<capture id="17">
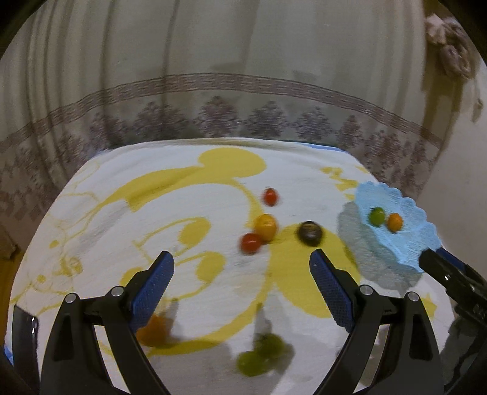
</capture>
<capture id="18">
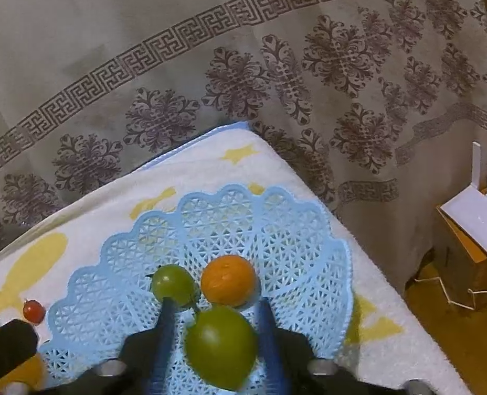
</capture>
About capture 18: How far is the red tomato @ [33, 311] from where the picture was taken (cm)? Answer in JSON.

{"estimate_cm": 29.9}

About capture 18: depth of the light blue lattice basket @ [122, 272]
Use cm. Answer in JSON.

{"estimate_cm": 25.6}

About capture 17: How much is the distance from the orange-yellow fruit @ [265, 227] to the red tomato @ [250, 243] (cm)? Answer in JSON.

{"estimate_cm": 3.0}

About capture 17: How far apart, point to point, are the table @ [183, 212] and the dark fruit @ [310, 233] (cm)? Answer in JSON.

{"estimate_cm": 19.8}

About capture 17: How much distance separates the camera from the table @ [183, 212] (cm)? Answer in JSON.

{"estimate_cm": 29.0}

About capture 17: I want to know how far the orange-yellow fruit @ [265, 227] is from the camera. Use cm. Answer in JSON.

{"estimate_cm": 24.4}

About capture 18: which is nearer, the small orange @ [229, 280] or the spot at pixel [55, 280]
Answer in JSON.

{"estimate": "small orange @ [229, 280]"}

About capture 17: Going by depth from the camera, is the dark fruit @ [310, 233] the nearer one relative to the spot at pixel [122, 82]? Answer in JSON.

{"estimate": true}

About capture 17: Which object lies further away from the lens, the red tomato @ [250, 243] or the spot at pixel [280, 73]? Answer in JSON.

{"estimate": "spot at pixel [280, 73]"}

